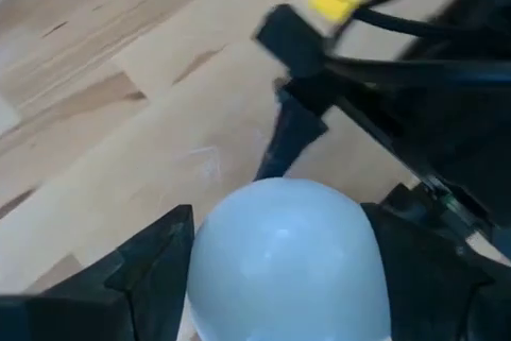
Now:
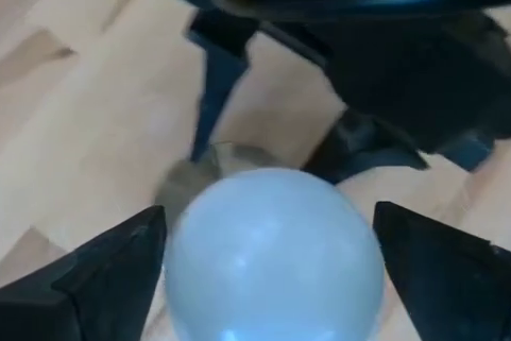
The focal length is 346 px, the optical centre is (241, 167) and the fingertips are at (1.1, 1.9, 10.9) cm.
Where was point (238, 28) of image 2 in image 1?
[322, 96]
